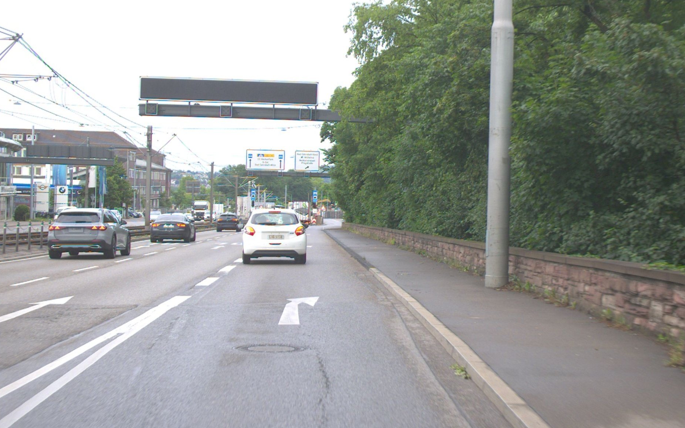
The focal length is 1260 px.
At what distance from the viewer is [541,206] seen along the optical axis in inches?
931

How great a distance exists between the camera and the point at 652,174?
751 inches

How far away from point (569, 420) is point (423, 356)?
3.92m

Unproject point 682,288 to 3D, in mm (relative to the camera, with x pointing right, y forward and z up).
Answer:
(3304, 12262, -716)

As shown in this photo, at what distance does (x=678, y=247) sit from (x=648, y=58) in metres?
2.70

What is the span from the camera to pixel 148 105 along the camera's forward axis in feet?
177

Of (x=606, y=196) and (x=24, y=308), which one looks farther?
(x=606, y=196)

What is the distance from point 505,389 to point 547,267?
32.7 feet

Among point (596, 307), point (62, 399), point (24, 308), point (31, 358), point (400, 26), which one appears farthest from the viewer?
point (400, 26)

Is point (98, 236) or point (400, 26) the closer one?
point (98, 236)

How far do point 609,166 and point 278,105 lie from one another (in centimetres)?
3521

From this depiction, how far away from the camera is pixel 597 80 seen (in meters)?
19.8

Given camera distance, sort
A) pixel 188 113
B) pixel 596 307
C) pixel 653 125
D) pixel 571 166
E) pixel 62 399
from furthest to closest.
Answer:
1. pixel 188 113
2. pixel 571 166
3. pixel 653 125
4. pixel 596 307
5. pixel 62 399

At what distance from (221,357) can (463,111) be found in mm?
16120

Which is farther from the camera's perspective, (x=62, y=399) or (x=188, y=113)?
(x=188, y=113)

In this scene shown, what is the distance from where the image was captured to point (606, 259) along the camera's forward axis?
56.4ft

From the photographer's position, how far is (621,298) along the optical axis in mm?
14603

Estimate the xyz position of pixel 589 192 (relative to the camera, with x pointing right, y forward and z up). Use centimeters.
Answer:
(394, 2017, 35)

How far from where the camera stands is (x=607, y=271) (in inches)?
603

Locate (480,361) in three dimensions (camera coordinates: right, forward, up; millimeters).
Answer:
(1206, 11011, -1275)

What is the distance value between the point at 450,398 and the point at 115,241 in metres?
27.3

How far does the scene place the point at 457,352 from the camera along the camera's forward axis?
1224cm

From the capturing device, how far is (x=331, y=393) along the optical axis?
9680mm
